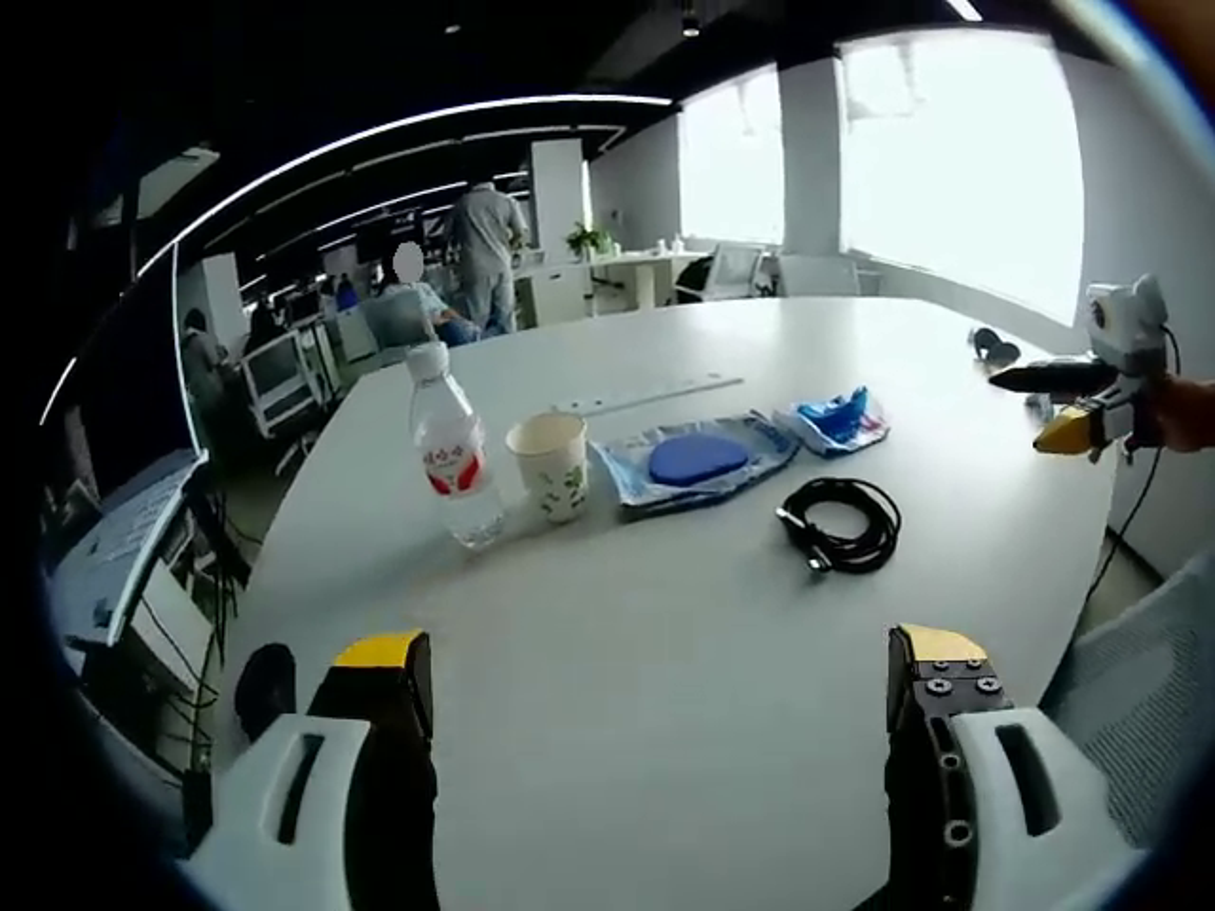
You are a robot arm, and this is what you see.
Operator: After rotating the image 180 degrees, does the long pale strip near column 636, row 395 appear to the left of the smaller blue packet near column 834, row 422?
Robot: No
Operator: If the image were rotated by four quarter turns, would the smaller blue packet near column 834, row 422 sit on the left or right?
Robot: Right
Operator: Suppose a sound pulse were emitted from the camera. Which would it hit sooner, the paper cup near column 553, row 465 or the long pale strip near column 636, row 395?
Robot: The paper cup
